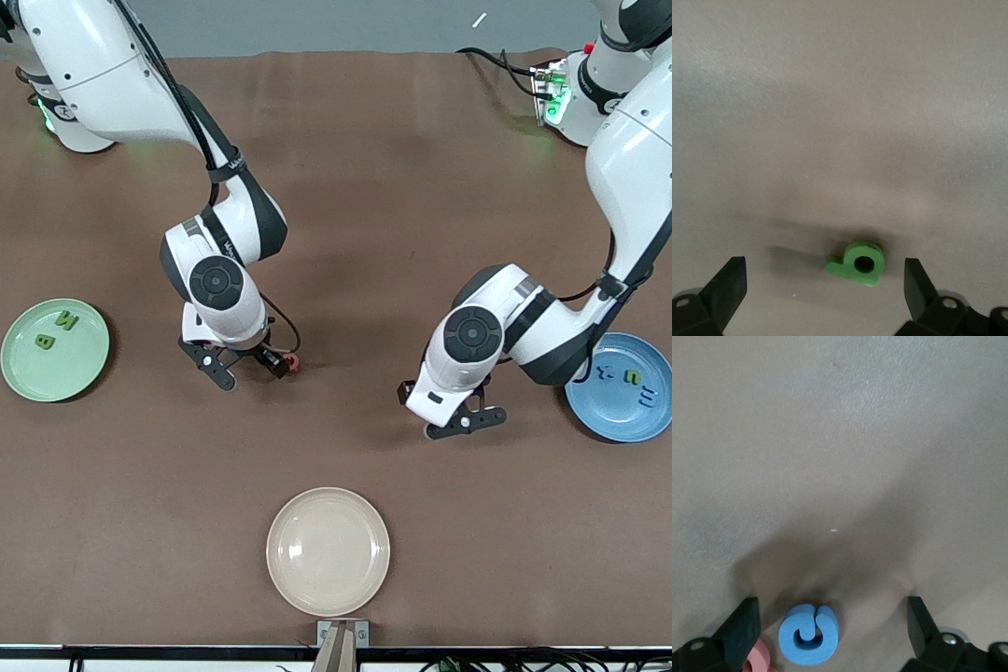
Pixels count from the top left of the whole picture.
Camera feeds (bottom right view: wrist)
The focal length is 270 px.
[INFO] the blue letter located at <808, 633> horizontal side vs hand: left
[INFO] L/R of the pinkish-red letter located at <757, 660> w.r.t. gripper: left
